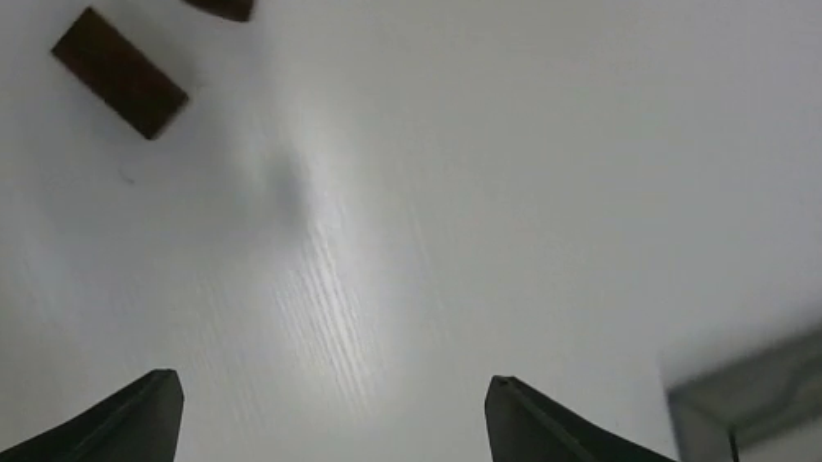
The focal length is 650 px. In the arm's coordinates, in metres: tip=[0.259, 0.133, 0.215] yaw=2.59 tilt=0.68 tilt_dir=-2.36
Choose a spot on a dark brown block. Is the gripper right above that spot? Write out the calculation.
Dark brown block: at (92, 49)
Spot straight below the gripper: (254, 263)
Error right in the image ~ -0.077 m
Error up in the image ~ 0.110 m
Image right, in the arm's axes = (cos(yaw), sin(yaw)) = (cos(2.59), sin(2.59)) = (-0.852, 0.524)
Image up, in the arm's axes = (-sin(yaw), cos(yaw)) = (-0.524, -0.852)
Move = error right * image right + error up * image up = -0.077 * (-0.852, 0.524) + 0.110 * (-0.524, -0.852) = (0.008, -0.134) m
Target = tip + move = (0.259, 0.133) + (0.008, -0.134) = (0.267, -0.001) m
Length of the move = sqrt(0.008**2 + (-0.134)**2) = 0.134 m
Lined up (within 0.02 m)? 0.134 >= 0.02, so no
